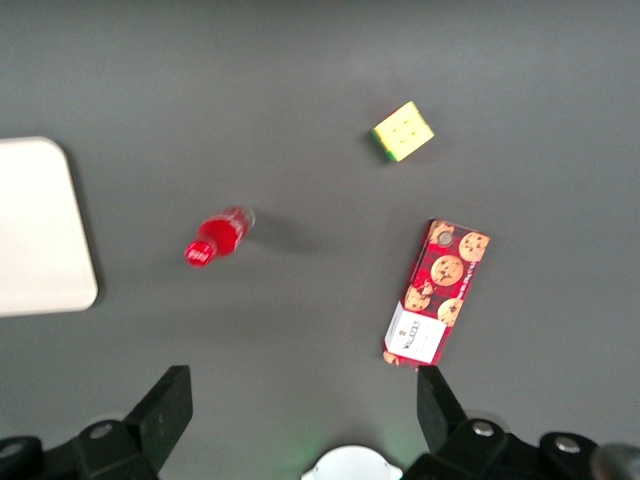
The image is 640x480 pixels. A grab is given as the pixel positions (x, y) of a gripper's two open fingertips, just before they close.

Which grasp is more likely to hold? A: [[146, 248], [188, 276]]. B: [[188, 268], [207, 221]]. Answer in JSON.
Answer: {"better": "B", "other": "misses"}

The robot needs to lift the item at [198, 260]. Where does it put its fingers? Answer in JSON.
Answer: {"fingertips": [[194, 227], [226, 258]]}

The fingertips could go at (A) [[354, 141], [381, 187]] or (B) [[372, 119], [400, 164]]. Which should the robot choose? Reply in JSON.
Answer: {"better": "B", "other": "misses"}

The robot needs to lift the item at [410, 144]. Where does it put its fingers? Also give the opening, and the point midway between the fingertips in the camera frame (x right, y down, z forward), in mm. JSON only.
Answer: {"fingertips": [[376, 149], [422, 115]], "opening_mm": 78, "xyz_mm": [104, -151, 539]}

